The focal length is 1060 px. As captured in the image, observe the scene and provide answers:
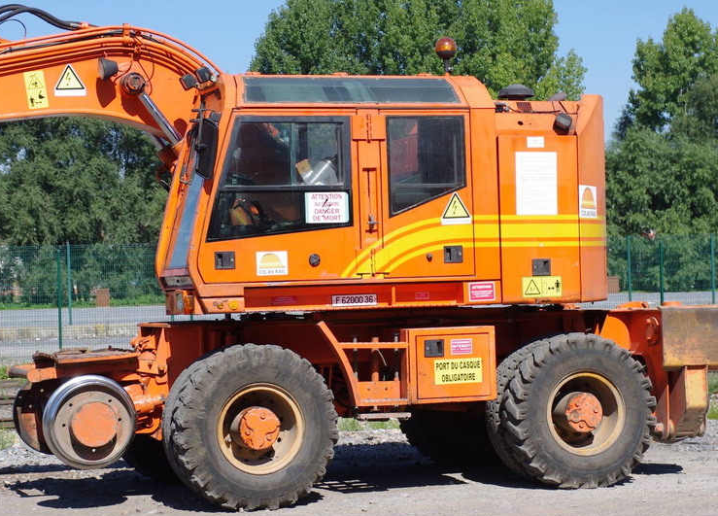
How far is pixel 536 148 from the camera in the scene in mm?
8934

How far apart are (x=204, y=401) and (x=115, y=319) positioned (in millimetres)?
13799

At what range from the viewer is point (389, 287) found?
28.1 feet

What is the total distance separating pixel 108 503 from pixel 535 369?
3615 millimetres

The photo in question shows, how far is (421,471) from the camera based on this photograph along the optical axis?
10042 millimetres

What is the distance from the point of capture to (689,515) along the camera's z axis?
304 inches

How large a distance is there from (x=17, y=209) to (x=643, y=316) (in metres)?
32.9

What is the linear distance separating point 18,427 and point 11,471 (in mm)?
1643

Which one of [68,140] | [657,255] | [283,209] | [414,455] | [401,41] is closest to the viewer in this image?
[283,209]

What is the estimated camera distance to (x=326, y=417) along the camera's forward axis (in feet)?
27.1

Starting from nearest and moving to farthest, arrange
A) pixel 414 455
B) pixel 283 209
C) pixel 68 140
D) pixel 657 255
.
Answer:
pixel 283 209 → pixel 414 455 → pixel 657 255 → pixel 68 140

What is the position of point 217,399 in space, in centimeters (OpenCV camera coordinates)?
(-106, 106, 793)

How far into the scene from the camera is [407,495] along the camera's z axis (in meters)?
8.69

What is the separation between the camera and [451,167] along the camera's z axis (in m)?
8.69

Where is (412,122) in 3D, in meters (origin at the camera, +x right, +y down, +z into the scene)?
(0.44, -1.10, 8.65)

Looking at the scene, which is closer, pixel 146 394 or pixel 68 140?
pixel 146 394

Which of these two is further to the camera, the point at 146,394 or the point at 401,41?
the point at 401,41

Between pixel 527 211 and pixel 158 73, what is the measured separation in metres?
3.36

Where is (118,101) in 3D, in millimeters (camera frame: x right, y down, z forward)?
(-2047, -1329, 9000)

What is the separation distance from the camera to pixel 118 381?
839 centimetres

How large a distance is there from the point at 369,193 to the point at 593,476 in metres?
3.01

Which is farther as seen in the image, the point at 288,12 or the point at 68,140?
the point at 288,12

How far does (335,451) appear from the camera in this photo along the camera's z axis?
11004mm
